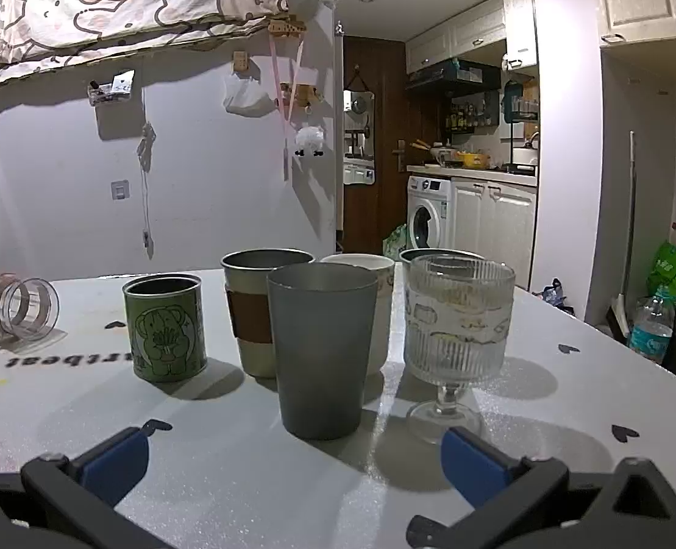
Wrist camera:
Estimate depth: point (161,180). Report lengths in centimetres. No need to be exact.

About 124 centimetres.

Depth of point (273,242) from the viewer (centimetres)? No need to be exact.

About 137 centimetres.

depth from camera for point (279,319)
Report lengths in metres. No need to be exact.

About 0.28 metres.

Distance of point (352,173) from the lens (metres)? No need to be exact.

About 3.40 metres.

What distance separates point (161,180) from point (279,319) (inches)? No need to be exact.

About 44 inches.

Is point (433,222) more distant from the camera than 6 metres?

No.

